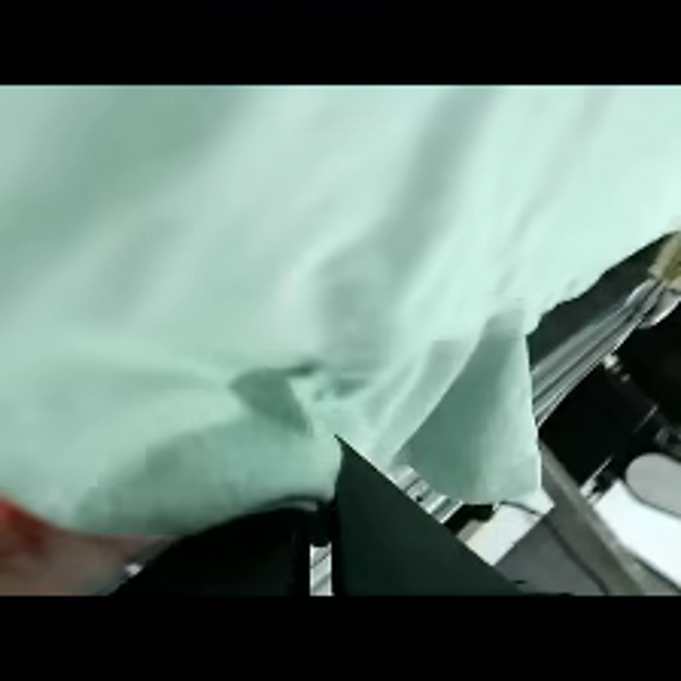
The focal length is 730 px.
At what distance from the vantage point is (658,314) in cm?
95.8

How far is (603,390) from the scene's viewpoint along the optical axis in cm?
72.8

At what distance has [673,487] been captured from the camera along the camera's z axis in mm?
677

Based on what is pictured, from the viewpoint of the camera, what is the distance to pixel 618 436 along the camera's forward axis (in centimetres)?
70.9

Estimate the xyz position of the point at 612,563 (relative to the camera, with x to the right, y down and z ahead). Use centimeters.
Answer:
(22.2, 15.9, 54.9)

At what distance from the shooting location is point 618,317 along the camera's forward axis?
773 millimetres

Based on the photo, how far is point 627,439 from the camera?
0.705 metres

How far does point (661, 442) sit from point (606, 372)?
3.44 inches

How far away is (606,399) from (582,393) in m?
0.023

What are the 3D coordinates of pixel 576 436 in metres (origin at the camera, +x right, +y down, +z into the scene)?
(0.260, 0.084, 0.732)

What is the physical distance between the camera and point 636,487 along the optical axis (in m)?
0.690

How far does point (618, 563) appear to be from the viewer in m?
0.542

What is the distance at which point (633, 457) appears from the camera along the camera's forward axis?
701 millimetres

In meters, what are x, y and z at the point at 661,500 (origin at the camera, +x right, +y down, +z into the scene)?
(0.320, 0.138, 0.678)
